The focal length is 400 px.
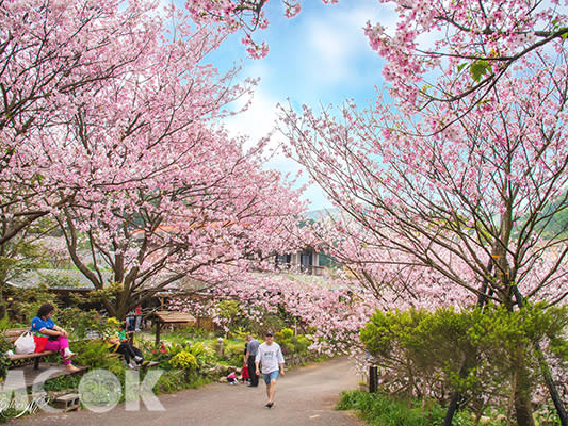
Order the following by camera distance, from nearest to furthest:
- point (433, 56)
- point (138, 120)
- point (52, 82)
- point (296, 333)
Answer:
1. point (433, 56)
2. point (52, 82)
3. point (138, 120)
4. point (296, 333)

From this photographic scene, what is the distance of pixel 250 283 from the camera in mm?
11334

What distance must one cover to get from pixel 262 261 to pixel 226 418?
4.77 meters

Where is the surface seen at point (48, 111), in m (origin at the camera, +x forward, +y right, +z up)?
(6.13, -3.62, 1.56)

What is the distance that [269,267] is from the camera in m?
11.7

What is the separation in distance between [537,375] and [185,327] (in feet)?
60.7

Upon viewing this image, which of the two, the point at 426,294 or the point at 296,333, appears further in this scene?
the point at 296,333

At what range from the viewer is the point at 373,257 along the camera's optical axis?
10.5 metres

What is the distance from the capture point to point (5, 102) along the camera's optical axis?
534cm

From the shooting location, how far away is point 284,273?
588 inches

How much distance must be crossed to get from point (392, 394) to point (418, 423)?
1.99 metres

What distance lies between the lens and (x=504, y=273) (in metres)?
4.79

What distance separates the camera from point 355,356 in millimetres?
9908

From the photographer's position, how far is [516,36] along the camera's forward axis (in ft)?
10.1

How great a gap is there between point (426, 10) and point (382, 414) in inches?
280

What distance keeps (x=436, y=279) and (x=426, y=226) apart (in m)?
3.68

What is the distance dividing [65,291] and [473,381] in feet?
60.0

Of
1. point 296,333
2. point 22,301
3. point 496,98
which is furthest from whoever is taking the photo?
point 296,333

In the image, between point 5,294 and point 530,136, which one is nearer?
point 530,136

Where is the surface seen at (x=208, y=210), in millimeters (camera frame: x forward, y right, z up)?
(9724, -1845, 63)

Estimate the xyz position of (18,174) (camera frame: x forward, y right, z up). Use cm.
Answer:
(576, -383, 56)

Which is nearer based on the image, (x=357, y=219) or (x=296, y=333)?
(x=357, y=219)

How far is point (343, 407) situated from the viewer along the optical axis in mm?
9212
